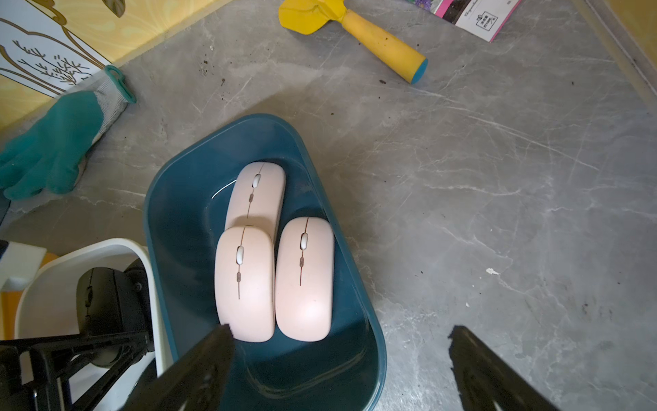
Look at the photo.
1. Pick the farther one: the spot at <237, 339> or the spot at <95, 74>.
I think the spot at <95, 74>.
2. What is the distance between the camera and the spot at <129, 92>?
Estimated at 32.2 cm.
3. Can you tell if the spot at <66, 204> is closer to the camera than the spot at <424, 192>? (yes/no)
no
4. What's the z-distance of the spot at <398, 77> from the camera?
Maybe 25.9 cm.
5. How far is the spot at <129, 92> located from the spot at <95, 74>?
Around 11.8 cm, point to point.
6. camera to the spot at <401, 74> distance pls
It's 24.4 cm away.
